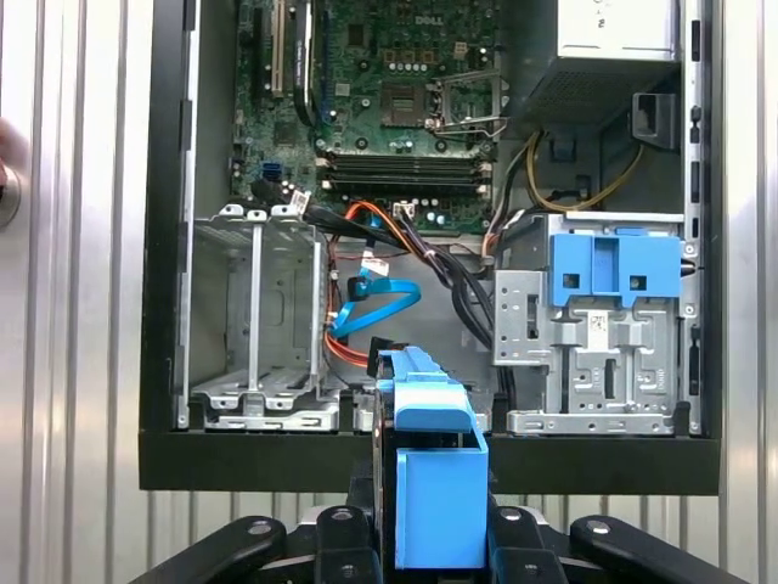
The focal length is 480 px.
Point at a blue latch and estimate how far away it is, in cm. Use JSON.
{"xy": [441, 481], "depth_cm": 10.9}
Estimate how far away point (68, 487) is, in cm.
45.7
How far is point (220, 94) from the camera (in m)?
0.419
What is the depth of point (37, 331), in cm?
46.0
